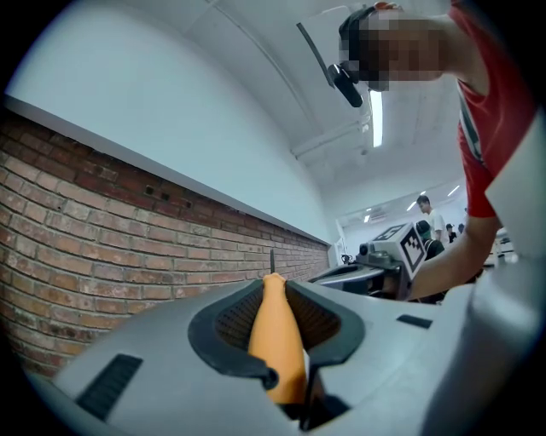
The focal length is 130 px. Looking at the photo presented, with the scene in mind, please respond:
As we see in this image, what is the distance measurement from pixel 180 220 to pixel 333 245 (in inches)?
119.04

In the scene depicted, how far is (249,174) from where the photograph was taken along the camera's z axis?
0.856 metres

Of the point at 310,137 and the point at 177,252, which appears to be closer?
the point at 177,252

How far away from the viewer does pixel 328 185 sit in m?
3.290

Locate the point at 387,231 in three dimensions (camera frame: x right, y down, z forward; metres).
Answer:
(0.210, 0.022, 0.190)

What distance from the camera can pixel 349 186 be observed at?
117.78 inches

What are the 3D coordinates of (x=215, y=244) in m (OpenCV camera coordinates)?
(-0.311, 0.140, 0.658)

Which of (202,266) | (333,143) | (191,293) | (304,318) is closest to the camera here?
(304,318)

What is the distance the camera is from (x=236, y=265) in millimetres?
734

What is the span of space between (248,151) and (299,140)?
1728mm

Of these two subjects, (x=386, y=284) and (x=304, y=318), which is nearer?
(x=304, y=318)

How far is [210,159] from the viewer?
23.41 inches

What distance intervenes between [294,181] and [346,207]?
1.982 meters

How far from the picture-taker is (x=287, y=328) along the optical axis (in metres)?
0.070

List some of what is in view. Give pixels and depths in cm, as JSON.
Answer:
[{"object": "strip light", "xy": [375, 118], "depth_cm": 137.3}]

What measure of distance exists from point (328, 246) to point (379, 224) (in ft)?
12.395

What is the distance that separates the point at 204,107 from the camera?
0.616 meters

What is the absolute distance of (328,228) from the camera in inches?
116.93
